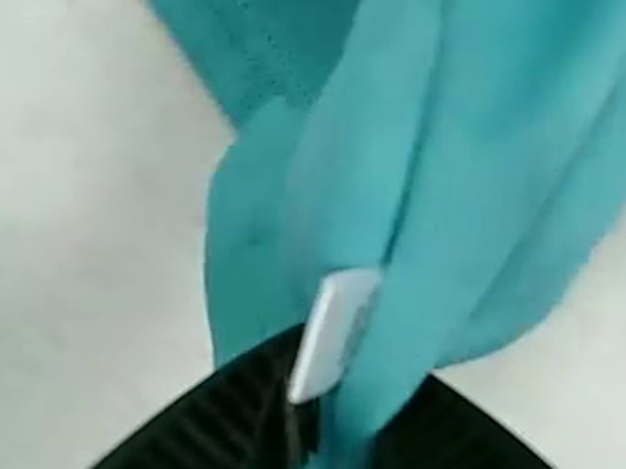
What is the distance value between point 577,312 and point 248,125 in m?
0.09

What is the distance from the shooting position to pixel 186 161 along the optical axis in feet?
0.71

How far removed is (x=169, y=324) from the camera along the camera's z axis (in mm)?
231

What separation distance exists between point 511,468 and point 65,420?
0.18 m

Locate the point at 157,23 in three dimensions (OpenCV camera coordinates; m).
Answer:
(-0.037, -0.050, 0.206)

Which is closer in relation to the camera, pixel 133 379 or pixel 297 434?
pixel 297 434

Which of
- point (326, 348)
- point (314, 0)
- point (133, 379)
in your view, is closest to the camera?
point (326, 348)

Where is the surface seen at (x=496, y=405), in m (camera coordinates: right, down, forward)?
(0.048, 0.045, 0.220)

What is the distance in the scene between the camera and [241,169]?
205mm

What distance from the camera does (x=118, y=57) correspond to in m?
0.21

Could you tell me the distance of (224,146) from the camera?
0.21 meters

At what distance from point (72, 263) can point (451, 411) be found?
0.14m

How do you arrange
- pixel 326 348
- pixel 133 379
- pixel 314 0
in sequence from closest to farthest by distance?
pixel 326 348, pixel 314 0, pixel 133 379

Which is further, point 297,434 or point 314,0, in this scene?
point 314,0

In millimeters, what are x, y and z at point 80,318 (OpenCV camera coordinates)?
(-62, 23, 236)

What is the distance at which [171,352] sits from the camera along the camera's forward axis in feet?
0.77

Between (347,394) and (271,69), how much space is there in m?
0.10

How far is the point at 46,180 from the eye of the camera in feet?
0.74

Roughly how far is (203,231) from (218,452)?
4.76 inches

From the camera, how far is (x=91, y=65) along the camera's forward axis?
0.21 m

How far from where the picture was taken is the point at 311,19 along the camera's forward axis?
0.650 feet

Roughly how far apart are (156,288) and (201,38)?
6.7 centimetres
